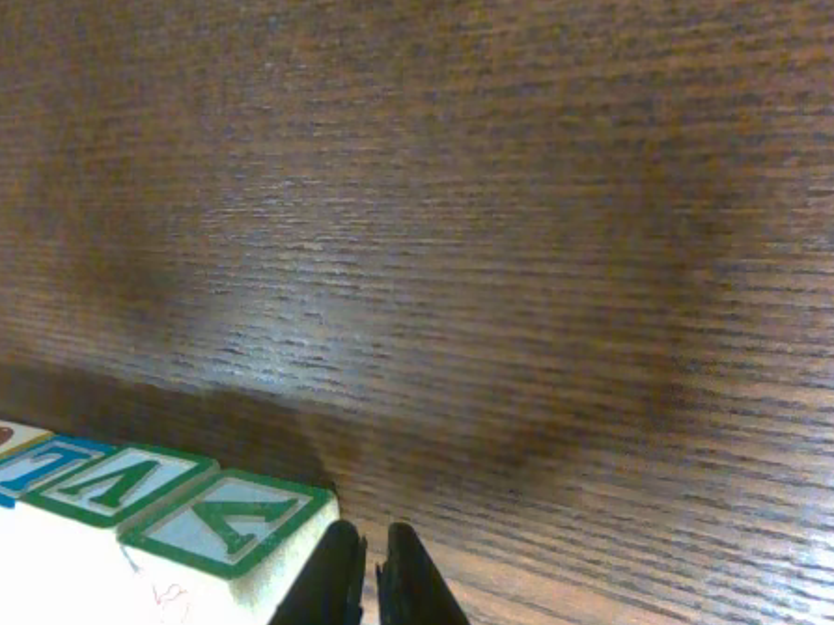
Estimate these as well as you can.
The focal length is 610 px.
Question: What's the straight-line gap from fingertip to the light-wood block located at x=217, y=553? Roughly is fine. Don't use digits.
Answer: Twenty-five millimetres

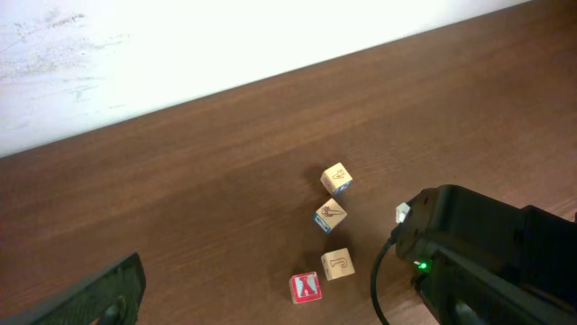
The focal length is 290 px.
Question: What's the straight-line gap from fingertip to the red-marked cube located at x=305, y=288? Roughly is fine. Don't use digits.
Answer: Two hundred sixty-eight millimetres

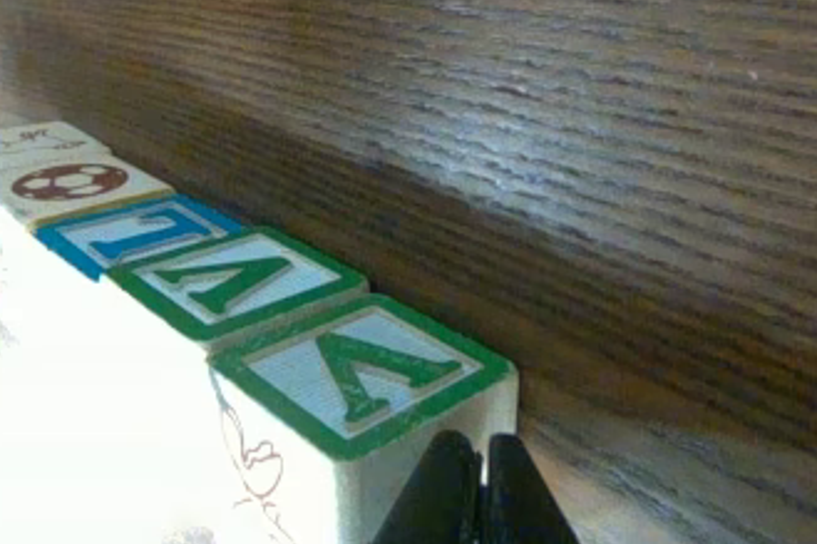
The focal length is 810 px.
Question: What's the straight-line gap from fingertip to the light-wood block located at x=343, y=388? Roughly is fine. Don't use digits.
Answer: Eighteen millimetres

